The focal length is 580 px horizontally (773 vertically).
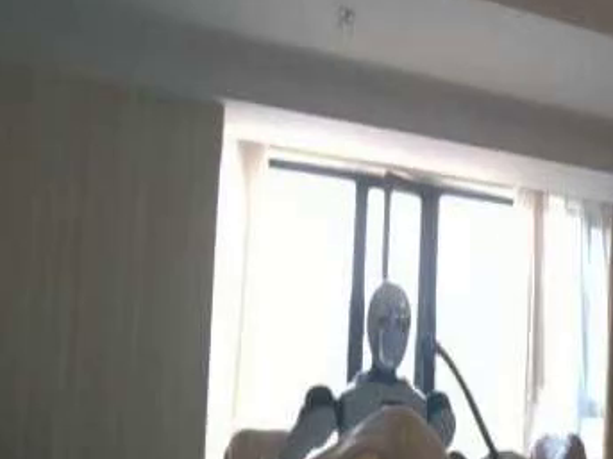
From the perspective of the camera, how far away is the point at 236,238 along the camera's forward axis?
14.248ft

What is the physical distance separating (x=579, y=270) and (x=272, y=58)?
3112 millimetres

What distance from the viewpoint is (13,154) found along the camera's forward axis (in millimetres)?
3439

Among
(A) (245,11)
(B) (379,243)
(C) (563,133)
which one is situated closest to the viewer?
(A) (245,11)

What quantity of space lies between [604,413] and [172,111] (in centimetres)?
388.9

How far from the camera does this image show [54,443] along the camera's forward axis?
123.73 inches

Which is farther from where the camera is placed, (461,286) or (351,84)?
(461,286)

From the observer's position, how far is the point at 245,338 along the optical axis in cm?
445.1

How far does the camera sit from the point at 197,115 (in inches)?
143.32

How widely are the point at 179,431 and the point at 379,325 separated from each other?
5.767 ft

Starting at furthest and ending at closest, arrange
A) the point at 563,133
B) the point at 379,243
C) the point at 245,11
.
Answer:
1. the point at 379,243
2. the point at 563,133
3. the point at 245,11

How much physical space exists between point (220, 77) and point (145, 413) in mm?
1470

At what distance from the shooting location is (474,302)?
192.34 inches

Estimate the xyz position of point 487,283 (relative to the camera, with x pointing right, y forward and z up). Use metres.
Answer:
(1.585, 4.920, -0.344)

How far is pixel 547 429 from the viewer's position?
4581 millimetres

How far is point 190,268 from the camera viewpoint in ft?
11.371

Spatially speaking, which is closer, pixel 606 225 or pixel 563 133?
pixel 563 133

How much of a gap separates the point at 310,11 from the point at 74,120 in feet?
4.542

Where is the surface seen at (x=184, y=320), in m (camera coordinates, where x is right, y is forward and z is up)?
(-0.659, 3.393, -0.388)

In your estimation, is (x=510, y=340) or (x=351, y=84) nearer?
(x=351, y=84)

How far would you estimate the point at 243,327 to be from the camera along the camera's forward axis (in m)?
4.468

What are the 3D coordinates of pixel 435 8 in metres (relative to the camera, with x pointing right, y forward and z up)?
(0.661, 2.978, 0.847)

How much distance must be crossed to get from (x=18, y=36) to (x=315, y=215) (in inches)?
84.09
